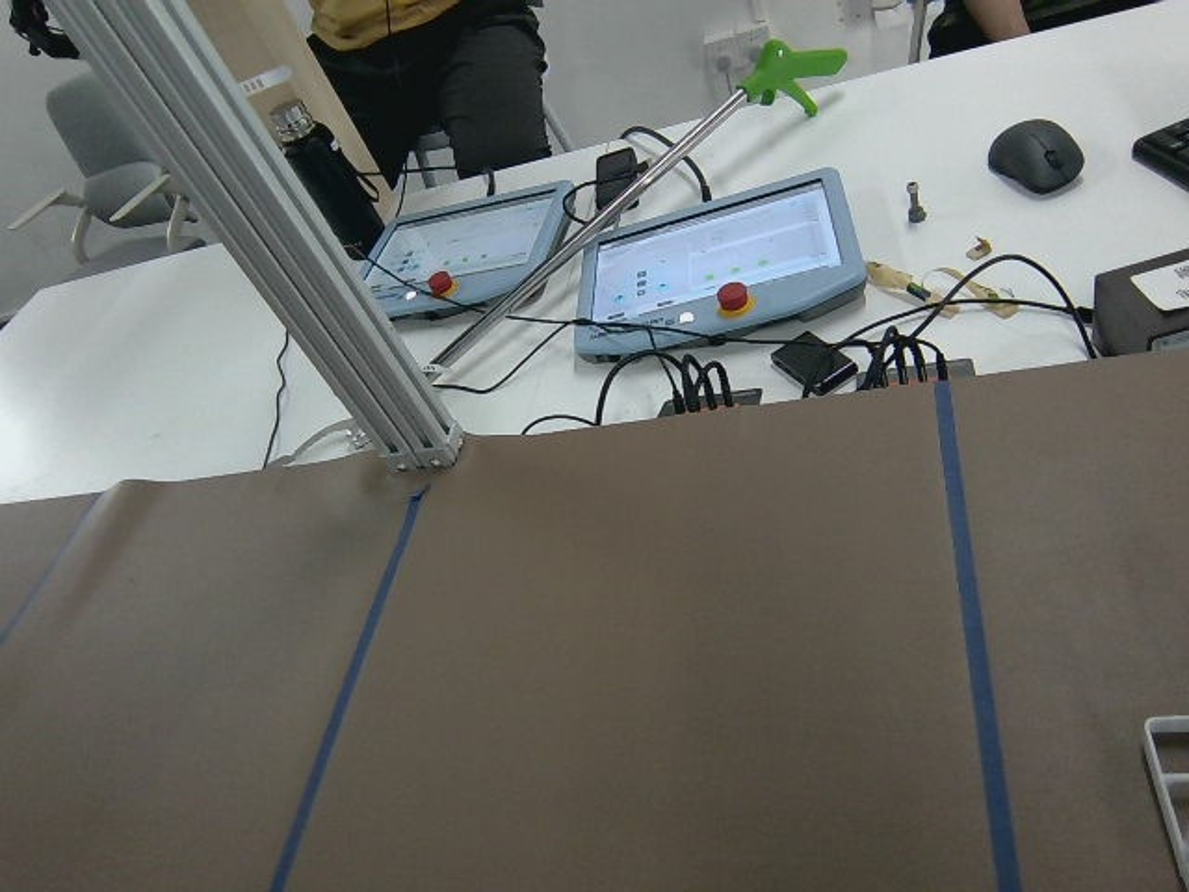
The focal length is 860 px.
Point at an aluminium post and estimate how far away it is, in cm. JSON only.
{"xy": [281, 244], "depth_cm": 55.3}
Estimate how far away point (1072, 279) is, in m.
0.751
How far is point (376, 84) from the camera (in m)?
1.542
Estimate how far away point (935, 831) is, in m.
0.403
